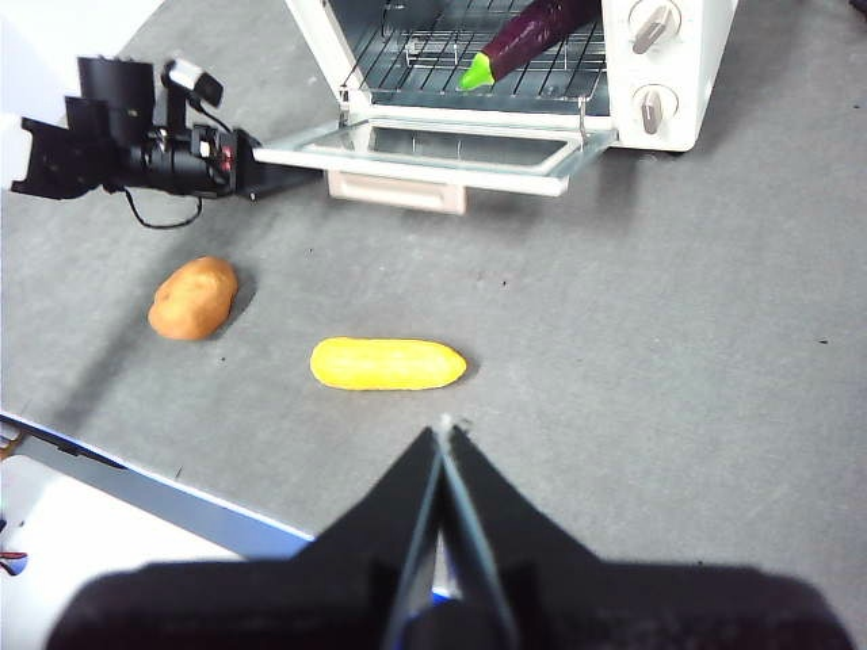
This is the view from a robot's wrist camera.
the vegetable at (354, 364) actual length (millimeters) = 133
width (the vegetable at (354, 364)) (millimeters) = 41
the vegetable at (354, 364) distance from lens (millimeters) = 503
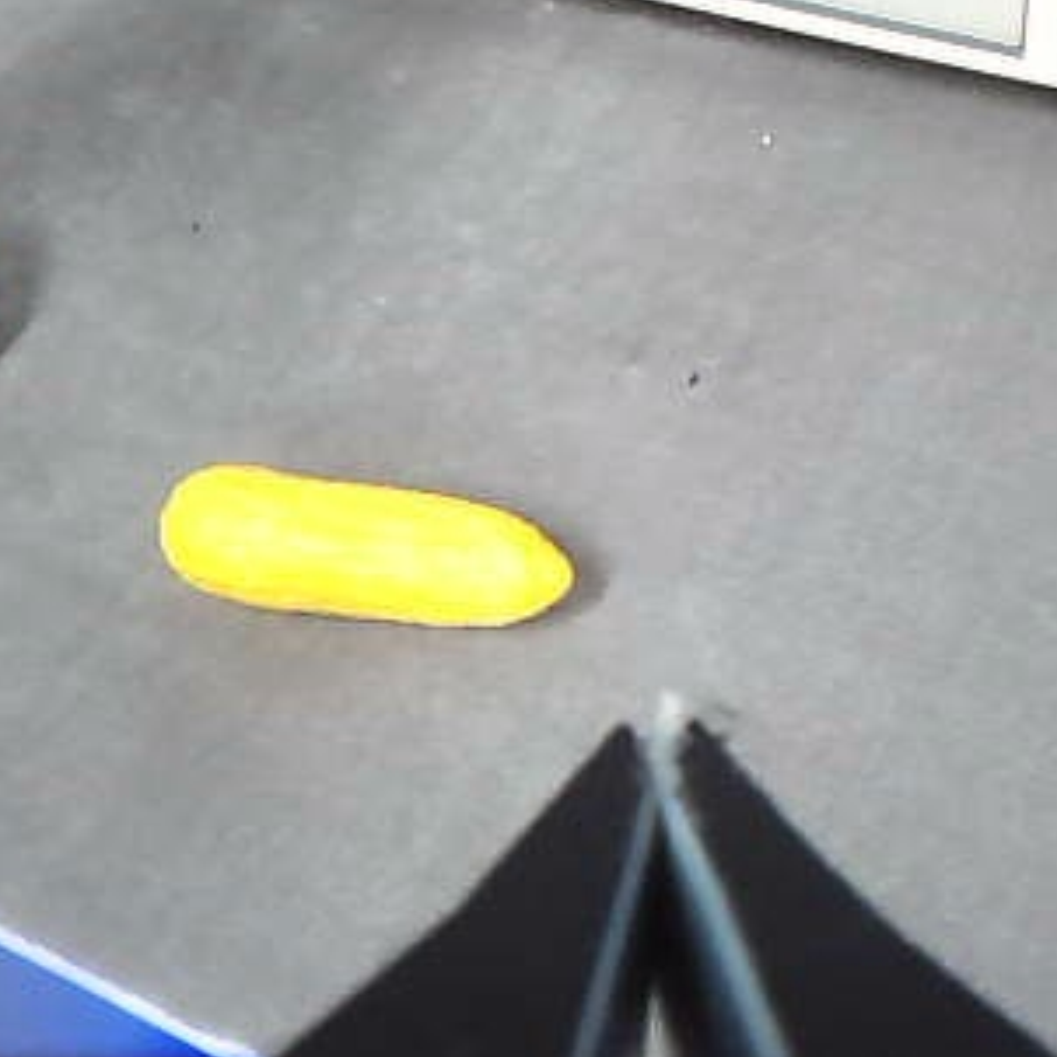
the vegetable at (253, 533) distance from lens (millimeters) = 495
